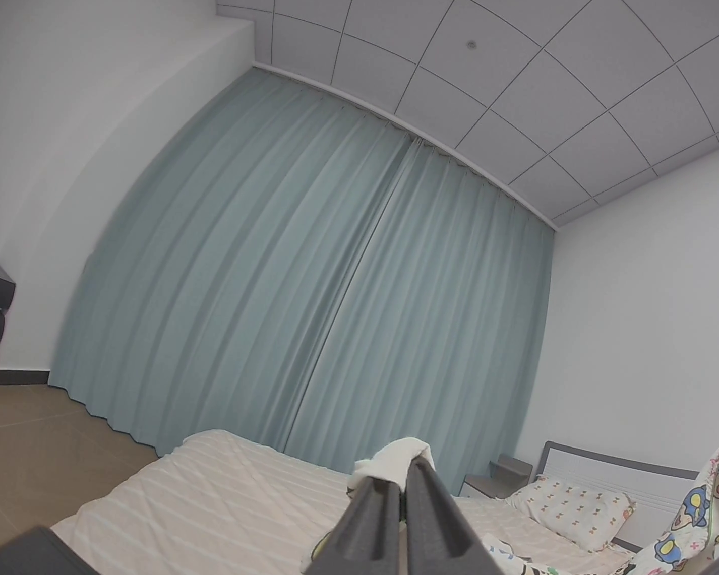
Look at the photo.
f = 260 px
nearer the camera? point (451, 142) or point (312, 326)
point (312, 326)
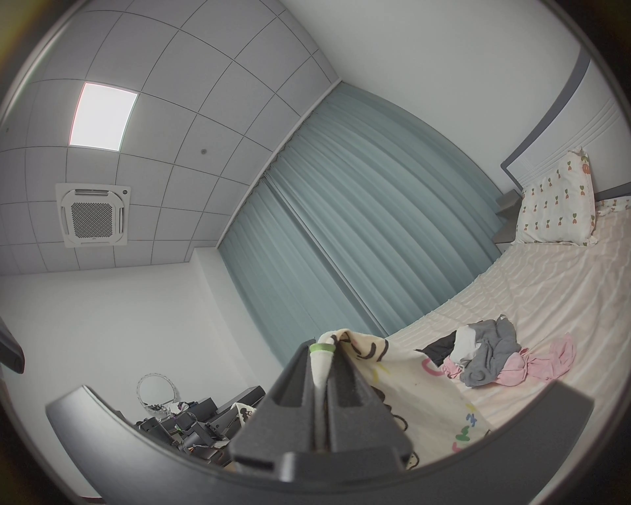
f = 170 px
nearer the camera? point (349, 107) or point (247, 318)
point (349, 107)
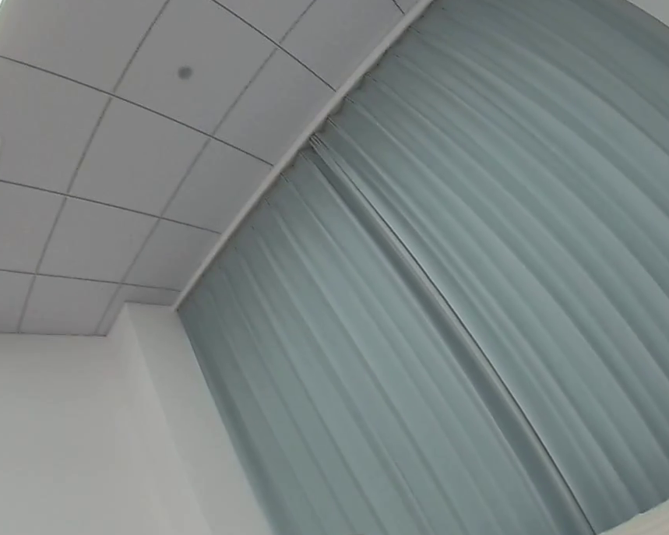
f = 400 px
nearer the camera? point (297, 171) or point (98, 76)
point (98, 76)
